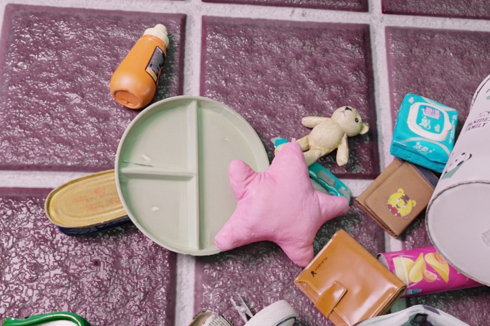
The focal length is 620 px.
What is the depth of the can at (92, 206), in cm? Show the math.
Edge pixels: (46, 216), (118, 194)
Physical size ≈ 10.6 cm
Size in the image = sqrt((118 - 46)^2 + (216 - 194)^2) = 75 px
Distance = focal length * physical size / size in the image = 620 * 10.6 / 75 = 87.6 cm
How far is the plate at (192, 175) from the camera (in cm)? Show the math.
Edge pixels: (226, 105), (149, 239)
Physical size ≈ 22.0 cm
Size in the image = sqrt((226 - 149)^2 + (239 - 105)^2) = 155 px
Distance = focal length * physical size / size in the image = 620 * 22.0 / 155 = 88.0 cm
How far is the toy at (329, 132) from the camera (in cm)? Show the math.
Edge pixels: (302, 124), (368, 124)
Physical size ≈ 10.1 cm
Size in the image = 368 - 302 = 66 px
Distance = focal length * physical size / size in the image = 620 * 10.1 / 66 = 94.9 cm
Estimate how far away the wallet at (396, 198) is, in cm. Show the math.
Edge pixels: (431, 170), (379, 225)
Physical size ≈ 11.6 cm
Size in the image = sqrt((431 - 379)^2 + (225 - 170)^2) = 76 px
Distance = focal length * physical size / size in the image = 620 * 11.6 / 76 = 94.6 cm
